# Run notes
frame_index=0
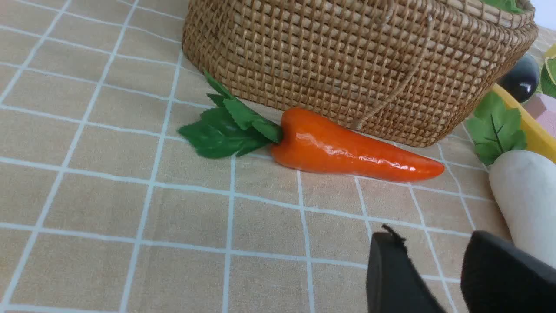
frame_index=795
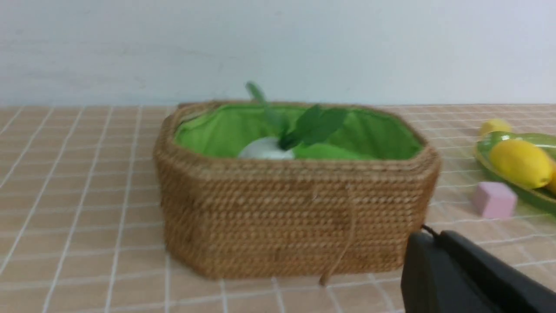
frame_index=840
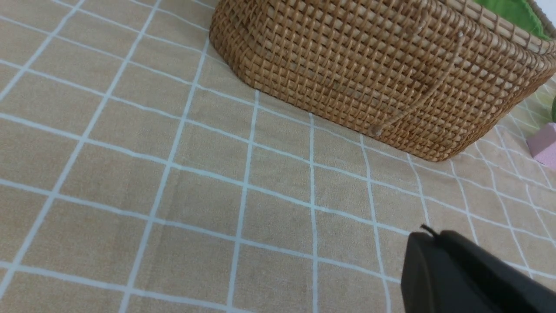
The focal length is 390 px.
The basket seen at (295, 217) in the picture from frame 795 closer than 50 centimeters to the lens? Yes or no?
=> Yes.
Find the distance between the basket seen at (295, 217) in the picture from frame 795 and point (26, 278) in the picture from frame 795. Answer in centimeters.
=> Approximately 23.5 centimeters.
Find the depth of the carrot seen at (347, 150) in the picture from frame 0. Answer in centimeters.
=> Approximately 27.4 centimeters.
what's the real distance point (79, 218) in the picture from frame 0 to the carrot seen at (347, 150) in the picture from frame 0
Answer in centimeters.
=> Approximately 17.0 centimeters.
